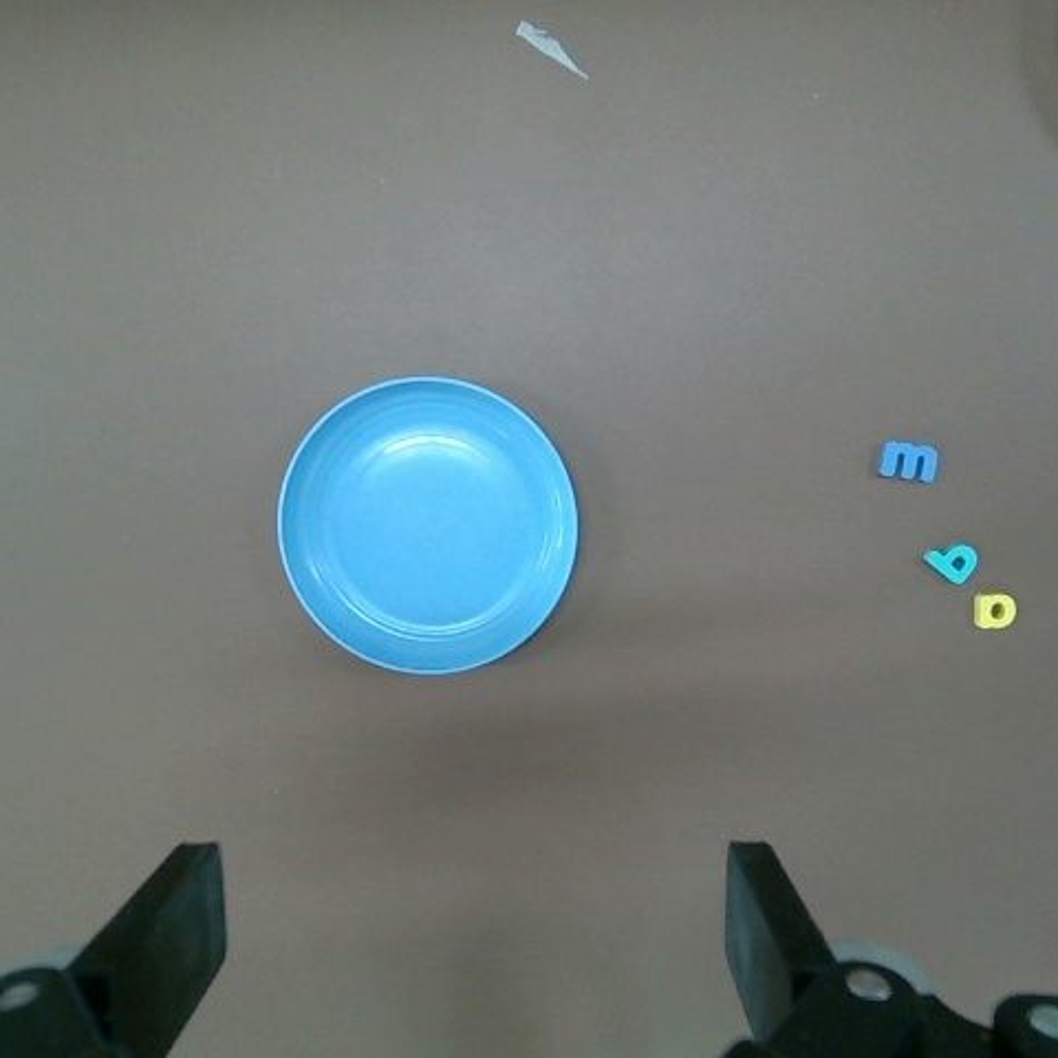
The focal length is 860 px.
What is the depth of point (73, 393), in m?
0.581
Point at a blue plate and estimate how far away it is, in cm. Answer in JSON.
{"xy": [428, 512], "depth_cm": 58.2}
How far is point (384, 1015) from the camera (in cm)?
64.0
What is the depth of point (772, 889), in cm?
13.0
